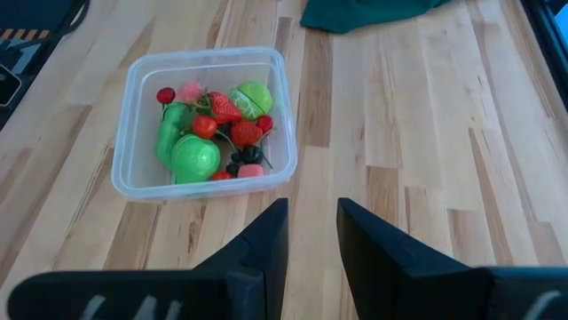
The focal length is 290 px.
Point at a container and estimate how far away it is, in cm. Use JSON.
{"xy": [225, 67], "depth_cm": 34.7}
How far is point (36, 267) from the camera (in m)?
0.291
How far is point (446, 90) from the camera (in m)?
0.406
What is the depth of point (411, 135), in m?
0.369
